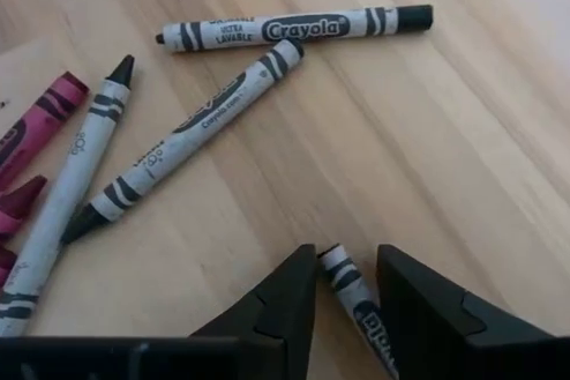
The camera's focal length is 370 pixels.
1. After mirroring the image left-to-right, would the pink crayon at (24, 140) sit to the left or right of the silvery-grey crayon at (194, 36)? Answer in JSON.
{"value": "right"}
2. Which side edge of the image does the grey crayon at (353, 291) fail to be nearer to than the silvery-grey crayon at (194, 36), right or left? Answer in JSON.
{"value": "left"}
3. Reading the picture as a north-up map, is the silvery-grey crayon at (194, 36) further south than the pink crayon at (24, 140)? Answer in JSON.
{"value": "no"}
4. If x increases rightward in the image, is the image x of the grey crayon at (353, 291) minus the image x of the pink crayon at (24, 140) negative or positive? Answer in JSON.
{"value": "positive"}
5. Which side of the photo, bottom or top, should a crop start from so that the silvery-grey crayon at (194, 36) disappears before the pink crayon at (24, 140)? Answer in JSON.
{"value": "top"}
